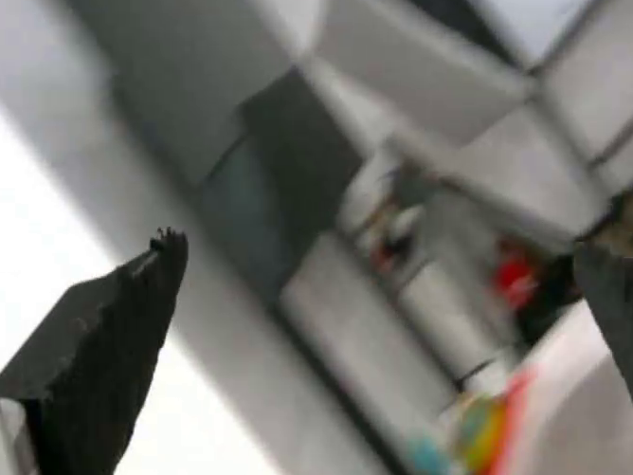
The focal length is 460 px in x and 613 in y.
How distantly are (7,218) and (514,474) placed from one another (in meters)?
0.881

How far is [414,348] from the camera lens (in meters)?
1.377

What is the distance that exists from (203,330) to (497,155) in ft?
8.105

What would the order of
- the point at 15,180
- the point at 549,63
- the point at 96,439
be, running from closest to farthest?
the point at 96,439 < the point at 15,180 < the point at 549,63

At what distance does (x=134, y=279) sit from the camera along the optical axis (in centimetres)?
9.8

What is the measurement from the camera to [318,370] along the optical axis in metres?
0.863

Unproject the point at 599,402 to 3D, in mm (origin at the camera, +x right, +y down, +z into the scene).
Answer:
(143, 63, 223)

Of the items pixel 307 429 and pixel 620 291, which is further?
pixel 307 429

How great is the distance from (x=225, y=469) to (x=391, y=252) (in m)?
1.399

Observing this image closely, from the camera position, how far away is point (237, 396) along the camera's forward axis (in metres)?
0.816

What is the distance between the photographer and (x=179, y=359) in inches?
30.35

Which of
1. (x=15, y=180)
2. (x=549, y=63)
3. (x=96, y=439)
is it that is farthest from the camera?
(x=549, y=63)

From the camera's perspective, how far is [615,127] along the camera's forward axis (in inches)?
103.66

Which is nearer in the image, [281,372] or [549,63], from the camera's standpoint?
[281,372]

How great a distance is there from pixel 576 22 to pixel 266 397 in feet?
7.922

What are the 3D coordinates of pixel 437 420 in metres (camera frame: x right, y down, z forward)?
(0.339, 0.385, 1.266)

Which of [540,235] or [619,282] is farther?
[540,235]

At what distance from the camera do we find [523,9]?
8.105ft

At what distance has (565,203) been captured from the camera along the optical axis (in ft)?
9.217

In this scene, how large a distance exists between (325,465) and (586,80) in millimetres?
2546

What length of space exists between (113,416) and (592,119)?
10.236ft

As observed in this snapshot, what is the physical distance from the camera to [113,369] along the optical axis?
88 millimetres

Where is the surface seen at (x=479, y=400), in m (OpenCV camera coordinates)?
(0.383, 0.288, 1.059)
